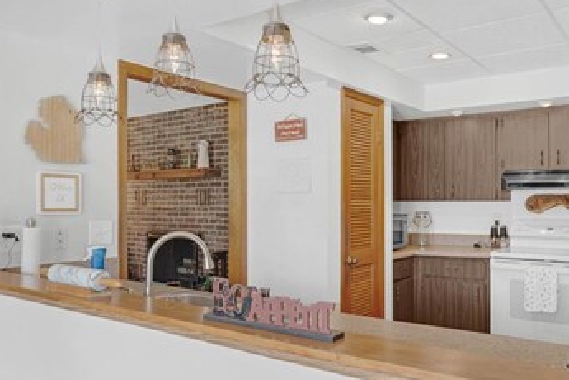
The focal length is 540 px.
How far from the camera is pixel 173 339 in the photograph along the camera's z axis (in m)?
1.62

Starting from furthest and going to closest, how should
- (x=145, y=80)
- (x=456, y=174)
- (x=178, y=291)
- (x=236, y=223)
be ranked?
(x=456, y=174) → (x=236, y=223) → (x=145, y=80) → (x=178, y=291)

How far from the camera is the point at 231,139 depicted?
165 inches

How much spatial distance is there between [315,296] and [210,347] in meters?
2.32

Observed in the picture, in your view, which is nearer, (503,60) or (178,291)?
(178,291)

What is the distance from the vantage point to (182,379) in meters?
1.59

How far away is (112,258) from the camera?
10.2 feet

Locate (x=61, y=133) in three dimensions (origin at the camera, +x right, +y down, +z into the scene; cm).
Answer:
(-115, -29, 294)

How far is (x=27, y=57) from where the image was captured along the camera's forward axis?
283 centimetres

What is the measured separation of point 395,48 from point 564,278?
2.32 meters

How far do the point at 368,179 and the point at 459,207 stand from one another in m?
1.72

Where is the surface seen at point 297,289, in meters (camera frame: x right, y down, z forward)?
(0.10, 0.73, 3.88)

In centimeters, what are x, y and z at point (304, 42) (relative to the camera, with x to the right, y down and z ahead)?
(13, -90, 333)

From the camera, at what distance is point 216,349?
1.50 m

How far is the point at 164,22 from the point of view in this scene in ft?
8.48

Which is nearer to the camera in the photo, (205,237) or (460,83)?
(460,83)

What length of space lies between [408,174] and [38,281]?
12.7 ft

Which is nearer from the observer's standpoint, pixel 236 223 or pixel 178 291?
pixel 178 291

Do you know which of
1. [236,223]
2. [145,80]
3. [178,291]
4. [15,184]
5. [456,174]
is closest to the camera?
[178,291]

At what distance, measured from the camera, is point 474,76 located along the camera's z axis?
14.4 feet

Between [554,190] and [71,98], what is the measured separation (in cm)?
399

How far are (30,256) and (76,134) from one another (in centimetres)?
77

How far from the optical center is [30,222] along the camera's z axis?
254 centimetres
